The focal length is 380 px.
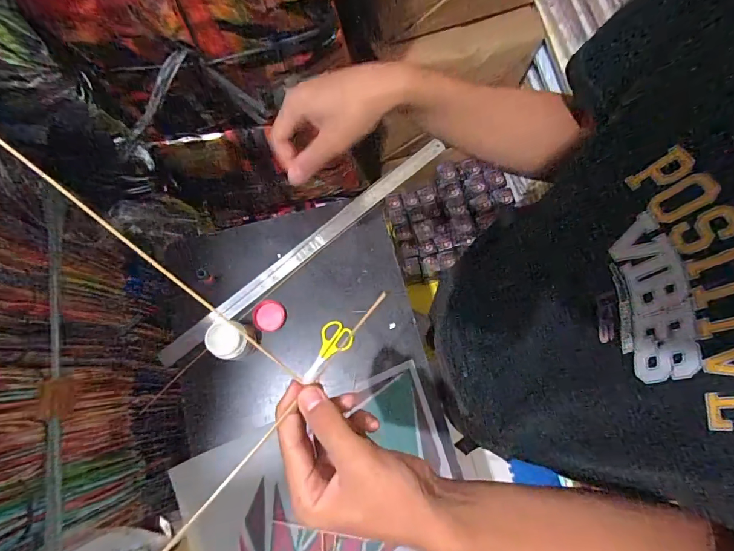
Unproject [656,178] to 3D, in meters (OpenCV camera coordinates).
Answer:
(0.156, -0.052, 0.206)

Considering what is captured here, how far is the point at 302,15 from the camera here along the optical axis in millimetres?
507

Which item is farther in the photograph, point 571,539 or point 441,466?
point 441,466

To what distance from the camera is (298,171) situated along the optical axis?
1.236ft

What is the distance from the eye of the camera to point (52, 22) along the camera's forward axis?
1.480 ft

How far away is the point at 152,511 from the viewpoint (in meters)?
0.611

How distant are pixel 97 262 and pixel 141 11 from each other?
400 millimetres

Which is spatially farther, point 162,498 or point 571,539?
point 162,498

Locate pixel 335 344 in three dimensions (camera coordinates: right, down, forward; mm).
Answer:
(-53, 114, 638)

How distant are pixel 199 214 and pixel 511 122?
2.911ft

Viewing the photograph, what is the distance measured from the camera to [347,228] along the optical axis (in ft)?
2.273

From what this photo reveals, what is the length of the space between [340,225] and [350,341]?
0.208m

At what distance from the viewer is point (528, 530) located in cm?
27.1

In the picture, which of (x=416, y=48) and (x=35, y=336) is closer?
(x=35, y=336)

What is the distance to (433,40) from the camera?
84.8cm

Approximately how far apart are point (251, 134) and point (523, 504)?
72.9 cm

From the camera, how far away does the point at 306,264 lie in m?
0.676

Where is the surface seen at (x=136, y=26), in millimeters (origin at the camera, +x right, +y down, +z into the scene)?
(-276, -299, 460)

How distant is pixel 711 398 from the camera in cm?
17.3

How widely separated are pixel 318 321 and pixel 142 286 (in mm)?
364

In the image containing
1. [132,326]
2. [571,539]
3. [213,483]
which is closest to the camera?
[571,539]

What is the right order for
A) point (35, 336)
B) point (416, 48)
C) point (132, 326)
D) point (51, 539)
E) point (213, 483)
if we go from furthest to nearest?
point (416, 48) → point (132, 326) → point (213, 483) → point (35, 336) → point (51, 539)

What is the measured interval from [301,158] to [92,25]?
33.4 cm
